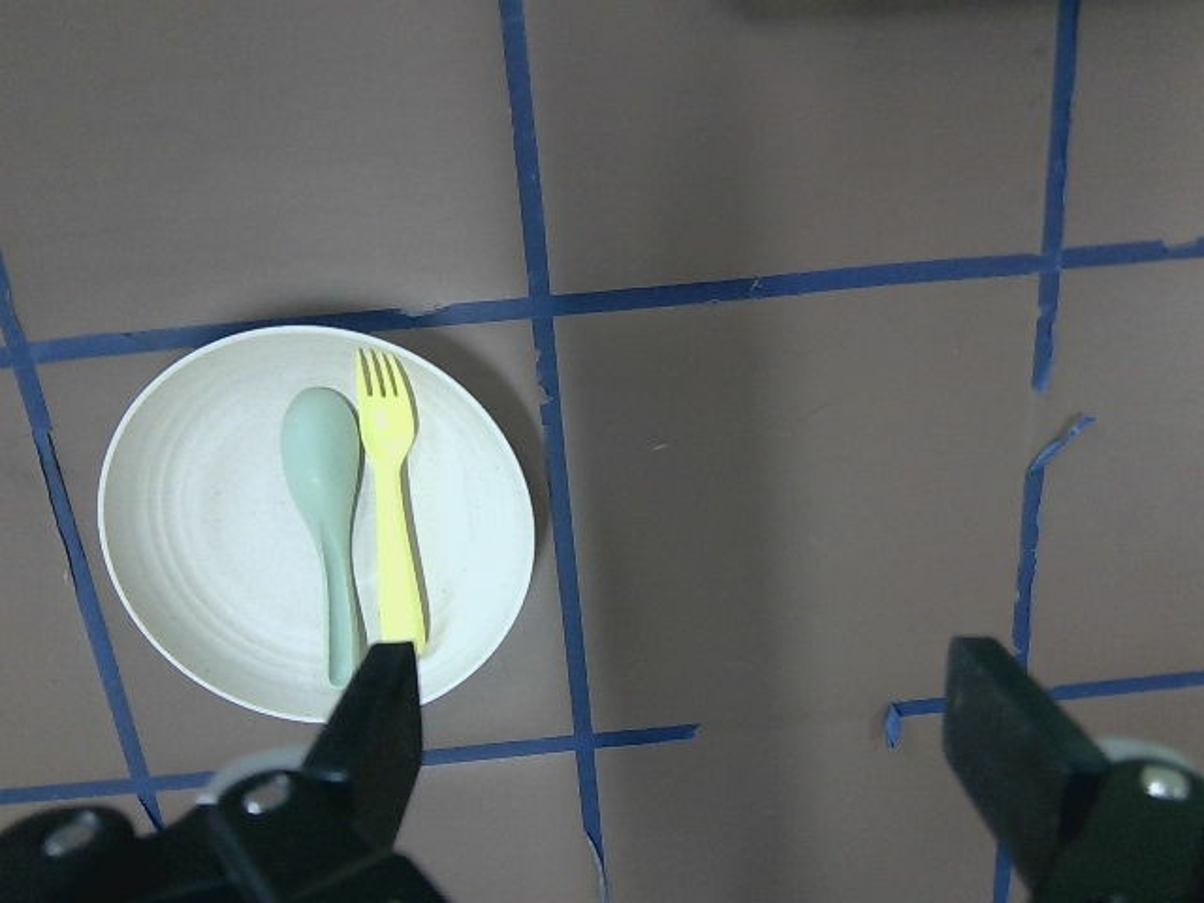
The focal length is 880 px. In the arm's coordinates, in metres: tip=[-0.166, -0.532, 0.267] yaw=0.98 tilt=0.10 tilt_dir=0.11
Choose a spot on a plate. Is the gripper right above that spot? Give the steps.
Plate: at (198, 535)
Going straight down, the gripper lands at: (615, 370)
Error right in the picture ≈ -0.209 m
Error up in the picture ≈ -0.076 m
Picture right, in the arm's axes = (cos(yaw), sin(yaw)) = (cos(0.98), sin(0.98)) = (0.557, 0.830)
Picture up, in the arm's axes = (-sin(yaw), cos(yaw)) = (-0.830, 0.557)
Move = error right × picture right + error up × picture up = -0.209 × (0.557, 0.830) + (-0.076) × (-0.830, 0.557) = (-0.053, -0.216) m
Goal = tip + move = (-0.166, -0.532) + (-0.053, -0.216) = (-0.219, -0.748) m
Distance to move = √((-0.053)² + (-0.216)²) = 0.222 m
Lined up (within 0.02 m)? 0.222 ≥ 0.02, so no
